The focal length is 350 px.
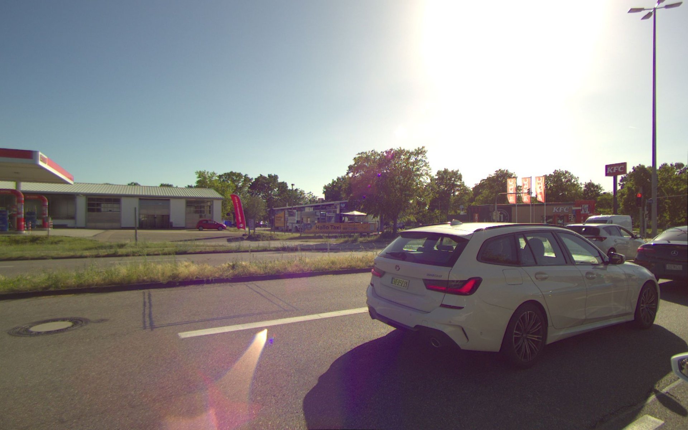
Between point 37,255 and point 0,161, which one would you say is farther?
point 0,161

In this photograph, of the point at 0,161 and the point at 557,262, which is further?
the point at 0,161

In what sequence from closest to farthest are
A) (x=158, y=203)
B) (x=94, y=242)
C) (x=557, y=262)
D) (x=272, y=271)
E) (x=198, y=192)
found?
(x=557, y=262), (x=272, y=271), (x=94, y=242), (x=158, y=203), (x=198, y=192)

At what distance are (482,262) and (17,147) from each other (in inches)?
1333

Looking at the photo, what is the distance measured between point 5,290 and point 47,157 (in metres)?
30.1

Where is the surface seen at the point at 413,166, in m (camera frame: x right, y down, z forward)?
(6.43, -4.72, 34.00)

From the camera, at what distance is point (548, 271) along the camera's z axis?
12.8ft

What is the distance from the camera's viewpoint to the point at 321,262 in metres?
9.87

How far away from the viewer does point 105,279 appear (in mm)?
7251

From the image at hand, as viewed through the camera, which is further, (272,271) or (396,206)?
(396,206)

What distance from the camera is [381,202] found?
3263 centimetres

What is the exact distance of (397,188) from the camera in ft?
102

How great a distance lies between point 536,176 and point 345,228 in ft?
122

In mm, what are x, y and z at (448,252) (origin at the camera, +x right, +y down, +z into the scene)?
(1038, 336, 3584)

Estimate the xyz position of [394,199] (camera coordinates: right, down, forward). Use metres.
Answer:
(4.29, -1.52, 31.52)

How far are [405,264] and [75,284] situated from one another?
22.3 ft

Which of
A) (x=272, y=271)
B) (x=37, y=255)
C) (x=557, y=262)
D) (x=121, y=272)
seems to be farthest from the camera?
(x=37, y=255)

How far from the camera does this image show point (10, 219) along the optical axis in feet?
112

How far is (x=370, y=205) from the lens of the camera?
3248 centimetres

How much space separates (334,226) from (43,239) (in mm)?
22467

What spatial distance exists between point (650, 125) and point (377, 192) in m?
20.2

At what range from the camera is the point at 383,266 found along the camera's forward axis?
4.03 metres

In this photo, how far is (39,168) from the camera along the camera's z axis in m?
30.6
